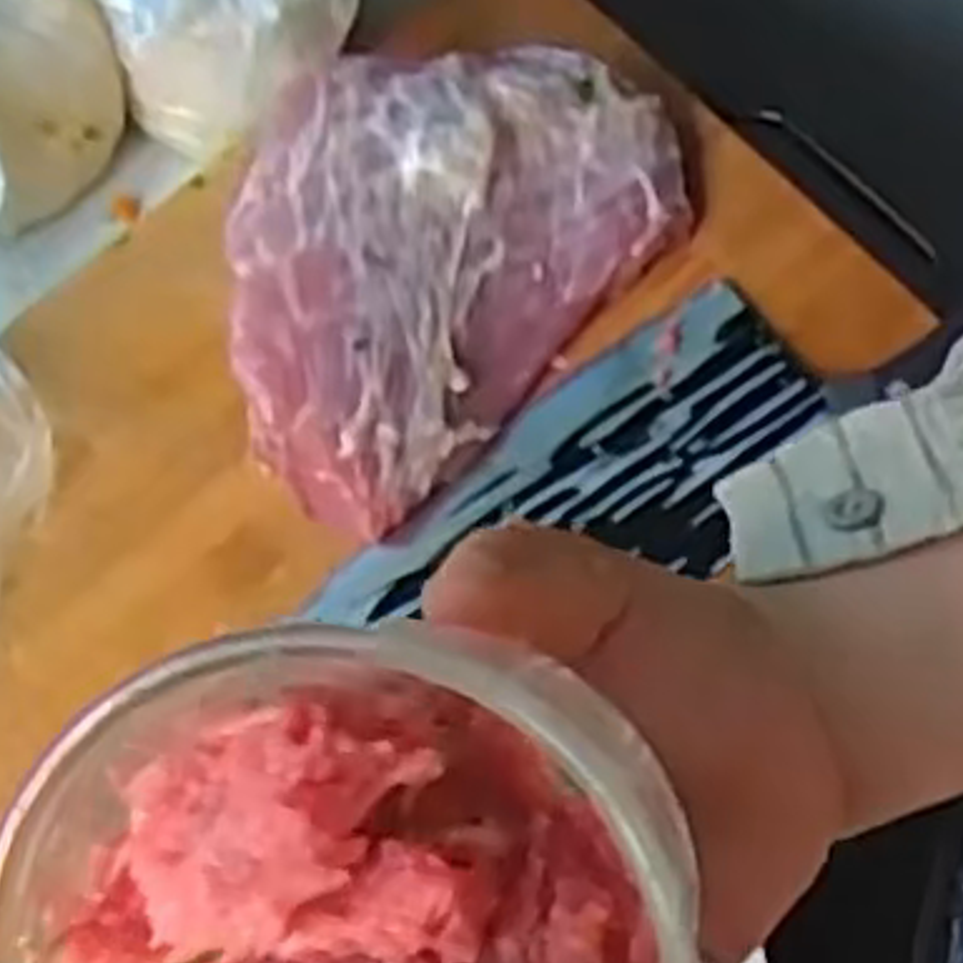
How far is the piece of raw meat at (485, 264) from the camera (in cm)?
47.9
